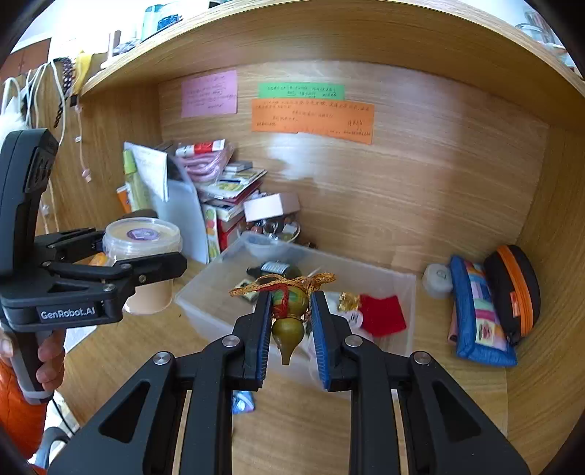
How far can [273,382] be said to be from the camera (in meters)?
0.225

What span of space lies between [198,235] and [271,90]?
27.9cm

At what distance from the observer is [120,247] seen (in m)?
0.128

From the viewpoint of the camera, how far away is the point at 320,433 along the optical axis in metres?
0.172

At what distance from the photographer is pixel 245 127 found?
369mm

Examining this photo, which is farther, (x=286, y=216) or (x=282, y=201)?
(x=286, y=216)

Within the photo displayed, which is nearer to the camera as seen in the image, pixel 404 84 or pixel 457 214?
pixel 404 84

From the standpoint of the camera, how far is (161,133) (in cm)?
43.9

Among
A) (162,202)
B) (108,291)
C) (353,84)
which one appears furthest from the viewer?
(162,202)

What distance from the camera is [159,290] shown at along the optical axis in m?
0.154

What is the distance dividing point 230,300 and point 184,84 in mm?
441

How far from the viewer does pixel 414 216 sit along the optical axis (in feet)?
1.100

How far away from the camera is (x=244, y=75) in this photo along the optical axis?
30.9 cm

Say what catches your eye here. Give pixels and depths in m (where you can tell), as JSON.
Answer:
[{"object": "small green-gold gourd charm", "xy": [289, 314], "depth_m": 0.111}, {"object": "clear plastic bin", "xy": [366, 270]}]

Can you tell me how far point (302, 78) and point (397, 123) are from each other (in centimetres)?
16.0

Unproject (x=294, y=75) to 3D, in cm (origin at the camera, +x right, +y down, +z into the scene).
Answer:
(0.8, -26.3, 28.5)

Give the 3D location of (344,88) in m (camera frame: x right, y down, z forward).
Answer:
(0.082, -0.228, 0.272)
